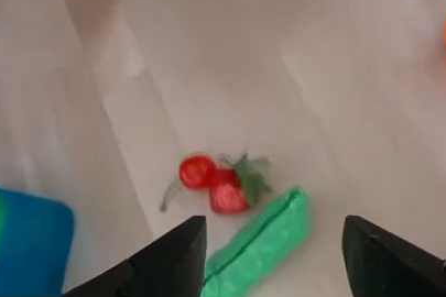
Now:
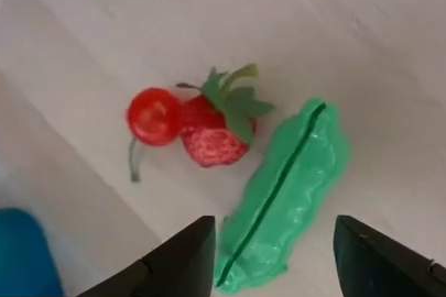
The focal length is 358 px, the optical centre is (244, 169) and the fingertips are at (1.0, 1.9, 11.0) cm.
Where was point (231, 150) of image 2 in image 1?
[238, 204]
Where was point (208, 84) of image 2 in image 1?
[239, 163]
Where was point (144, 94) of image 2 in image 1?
[198, 156]
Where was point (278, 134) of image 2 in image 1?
[266, 206]
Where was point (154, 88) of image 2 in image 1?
[205, 154]
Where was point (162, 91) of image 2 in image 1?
[209, 158]
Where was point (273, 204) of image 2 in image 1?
[249, 247]
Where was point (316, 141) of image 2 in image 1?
[291, 210]
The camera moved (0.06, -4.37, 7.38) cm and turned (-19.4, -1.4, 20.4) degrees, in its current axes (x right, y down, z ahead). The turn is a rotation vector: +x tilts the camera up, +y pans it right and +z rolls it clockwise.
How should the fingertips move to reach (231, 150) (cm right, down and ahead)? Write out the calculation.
Match in image 1: (238, 204)
Lens distortion: small
With the camera's turn undone = (238, 204) rotated by (19.4, 1.4, -20.4) degrees = (238, 82)
Parallax in y = 82 - 150 = -68 px
Pixels from centre = 82 - 169 = -87 px
Depth = (focal length * move down - pixels from centre * move ahead) / parallax = (358 * (-4.37) - (-87) * 7.38) / (-68) = (-1564.46 - (-642.06)) / (-68) = -922.4 / (-68) = 13.6 cm
Right of the camera = (x - centre x) * depth / focal length = (231 - 244) * 13.6 / 358 = -0.5 cm
Down from the camera = (y - centre y) * depth / focal length = (150 - 169) * 13.6 / 358 = -0.7 cm
From the fingertips = (right, down, depth) - fingertips = (-0.5, -0.7, 13.6) - (1.0, 1.9, 11.0) = (-1.5, -2.6, 2.6) cm
Would closing now pinch that exact spot? no
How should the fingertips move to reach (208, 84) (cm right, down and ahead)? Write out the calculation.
Match in image 1: (239, 163)
Lens distortion: small
With the camera's turn undone = (239, 163) rotated by (19.4, 1.4, -20.4) degrees = (223, 40)
Parallax in y = 40 - 84 = -44 px
Pixels from centre = 40 - 169 = -129 px
Depth = (focal length * move down - pixels from centre * move ahead) / parallax = (358 * (-4.37) - (-129) * 7.38) / (-44) = (-1564.46 - (-952.02)) / (-44) = -612.44 / (-44) = 13.9 cm
Right of the camera = (x - centre x) * depth / focal length = (208 - 244) * 13.9 / 358 = -1.4 cm
Down from the camera = (y - centre y) * depth / focal length = (84 - 169) * 13.9 / 358 = -3.3 cm
From the fingertips = (right, down, depth) - fingertips = (-1.4, -3.3, 13.9) - (1.0, 1.9, 11.0) = (-2.4, -5.2, 2.9) cm
Would closing now pinch that exact spot? no
